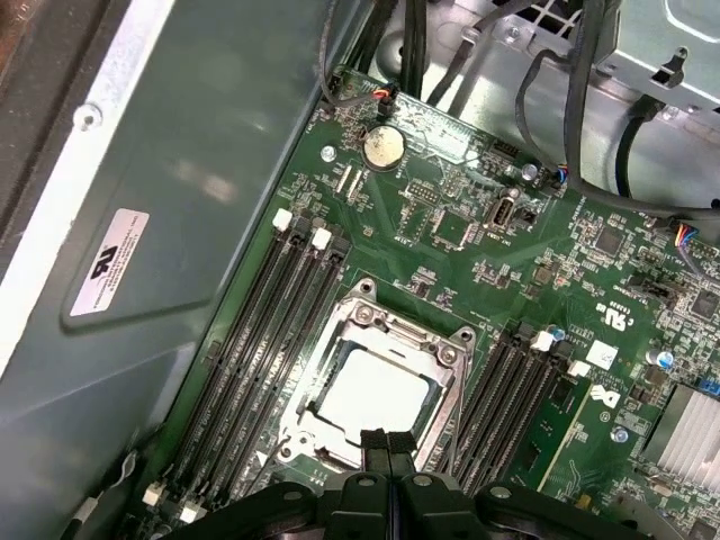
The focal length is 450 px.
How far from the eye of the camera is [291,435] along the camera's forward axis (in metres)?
0.225

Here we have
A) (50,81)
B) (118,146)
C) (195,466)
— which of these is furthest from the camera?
(195,466)

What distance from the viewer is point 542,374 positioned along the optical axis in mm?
219

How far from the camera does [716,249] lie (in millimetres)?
222

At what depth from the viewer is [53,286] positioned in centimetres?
9.8

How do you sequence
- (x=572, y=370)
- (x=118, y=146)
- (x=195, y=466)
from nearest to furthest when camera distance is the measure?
1. (x=118, y=146)
2. (x=572, y=370)
3. (x=195, y=466)

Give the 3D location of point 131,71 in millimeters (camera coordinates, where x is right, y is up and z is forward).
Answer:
(-40, 35, 76)

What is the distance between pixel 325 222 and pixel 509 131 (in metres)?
0.109

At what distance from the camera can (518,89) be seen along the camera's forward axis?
23.4 cm

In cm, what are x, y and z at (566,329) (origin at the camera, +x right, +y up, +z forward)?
(10.4, -2.7, 22.4)

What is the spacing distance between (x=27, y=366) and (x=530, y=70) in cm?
24.6

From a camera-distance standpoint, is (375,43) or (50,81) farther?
(375,43)

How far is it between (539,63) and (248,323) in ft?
0.659

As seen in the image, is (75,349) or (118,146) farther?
(75,349)

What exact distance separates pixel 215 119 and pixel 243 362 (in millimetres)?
130

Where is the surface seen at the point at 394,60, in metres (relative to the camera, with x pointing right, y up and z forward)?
(0.018, 0.115, 0.236)

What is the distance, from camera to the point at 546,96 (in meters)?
0.235

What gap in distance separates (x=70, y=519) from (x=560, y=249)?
251mm

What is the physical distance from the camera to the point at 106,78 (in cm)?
7.6

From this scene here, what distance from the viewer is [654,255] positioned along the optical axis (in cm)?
22.2

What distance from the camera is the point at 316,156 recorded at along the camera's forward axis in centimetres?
22.4

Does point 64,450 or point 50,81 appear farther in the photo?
point 64,450

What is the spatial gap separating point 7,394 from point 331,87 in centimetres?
17.9
